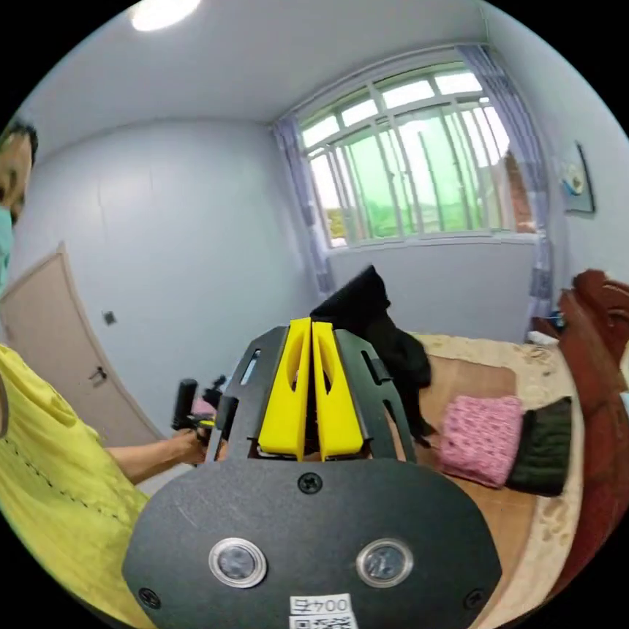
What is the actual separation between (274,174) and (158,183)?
175.4 cm

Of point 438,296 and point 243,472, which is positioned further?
point 438,296

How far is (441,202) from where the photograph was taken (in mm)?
1973

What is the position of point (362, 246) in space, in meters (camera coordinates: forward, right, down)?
(2.857, 0.698, -1.006)

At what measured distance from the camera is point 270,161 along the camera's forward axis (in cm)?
272.3

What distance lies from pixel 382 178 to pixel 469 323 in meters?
2.171

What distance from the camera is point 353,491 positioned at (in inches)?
1.57

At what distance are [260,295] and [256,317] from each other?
31.4cm

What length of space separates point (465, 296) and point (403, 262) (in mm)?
880

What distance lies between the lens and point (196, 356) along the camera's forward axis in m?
2.331

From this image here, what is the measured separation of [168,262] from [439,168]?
3398 millimetres

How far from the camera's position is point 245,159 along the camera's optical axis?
245.6 centimetres

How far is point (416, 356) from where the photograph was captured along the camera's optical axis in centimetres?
139.6

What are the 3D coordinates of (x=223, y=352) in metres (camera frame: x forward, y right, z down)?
(2.580, -1.244, 0.509)

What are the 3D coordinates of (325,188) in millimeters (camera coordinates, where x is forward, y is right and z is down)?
(2945, 167, -2030)

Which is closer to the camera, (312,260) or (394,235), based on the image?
(394,235)

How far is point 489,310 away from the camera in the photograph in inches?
71.75

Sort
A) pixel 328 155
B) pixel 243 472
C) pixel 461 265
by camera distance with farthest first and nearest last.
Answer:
pixel 328 155
pixel 461 265
pixel 243 472

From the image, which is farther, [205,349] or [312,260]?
[312,260]

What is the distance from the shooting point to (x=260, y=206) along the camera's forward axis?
9.036 feet

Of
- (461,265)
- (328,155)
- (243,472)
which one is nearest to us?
(243,472)

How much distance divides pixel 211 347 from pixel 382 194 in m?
3.076

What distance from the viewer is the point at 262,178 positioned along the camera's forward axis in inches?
106.13
